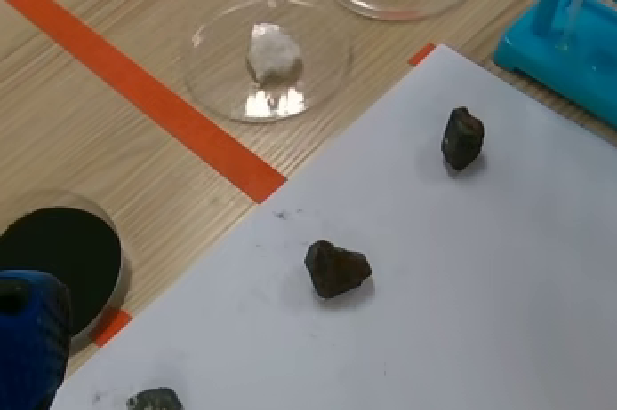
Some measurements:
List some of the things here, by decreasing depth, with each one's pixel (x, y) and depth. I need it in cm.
- white cotton ball: [272, 55]; 36.5 cm
- dark rock: [463, 141]; 32.3 cm
- dark rock: [333, 270]; 29.9 cm

